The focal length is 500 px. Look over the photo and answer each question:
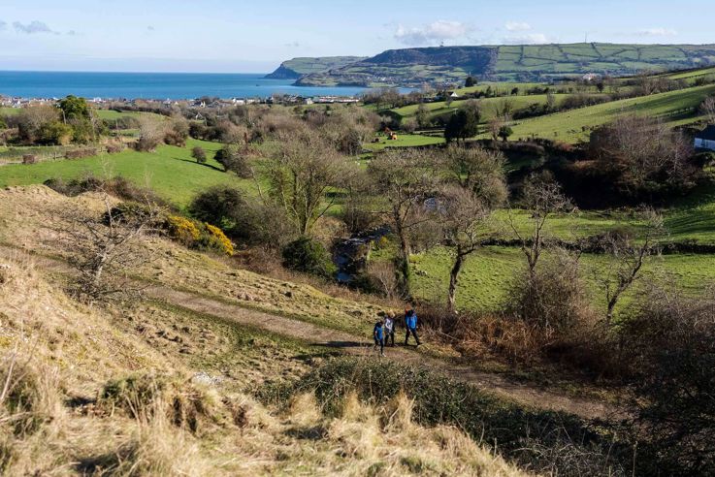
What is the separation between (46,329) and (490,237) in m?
35.4

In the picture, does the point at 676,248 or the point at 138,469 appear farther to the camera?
the point at 676,248

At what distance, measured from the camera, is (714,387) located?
845cm

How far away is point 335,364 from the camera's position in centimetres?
1188

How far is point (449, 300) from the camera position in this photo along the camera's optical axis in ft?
78.5

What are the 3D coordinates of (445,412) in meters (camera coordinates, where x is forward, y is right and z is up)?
(10.10, 1.78, -3.52)

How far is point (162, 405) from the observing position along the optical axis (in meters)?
6.35

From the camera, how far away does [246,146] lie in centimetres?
6138

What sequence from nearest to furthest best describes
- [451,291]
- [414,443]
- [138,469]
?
1. [138,469]
2. [414,443]
3. [451,291]

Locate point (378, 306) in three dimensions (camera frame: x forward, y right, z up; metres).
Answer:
(21.58, 0.92, -2.95)

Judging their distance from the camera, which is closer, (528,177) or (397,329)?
(397,329)

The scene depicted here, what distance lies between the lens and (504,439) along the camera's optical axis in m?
10.0

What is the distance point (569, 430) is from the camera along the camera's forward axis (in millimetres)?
10938

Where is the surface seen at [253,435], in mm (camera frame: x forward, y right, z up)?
(6730, -1397, -2657)

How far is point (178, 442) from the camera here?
5258 mm

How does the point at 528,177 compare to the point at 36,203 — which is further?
the point at 528,177

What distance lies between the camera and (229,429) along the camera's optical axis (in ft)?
22.1

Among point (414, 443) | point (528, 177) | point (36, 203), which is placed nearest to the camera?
point (414, 443)

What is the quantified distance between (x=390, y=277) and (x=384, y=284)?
242cm

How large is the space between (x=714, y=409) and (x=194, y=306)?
1548 cm

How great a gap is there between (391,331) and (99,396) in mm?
10658

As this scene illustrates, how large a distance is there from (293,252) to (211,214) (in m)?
13.7

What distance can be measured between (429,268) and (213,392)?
31036 millimetres
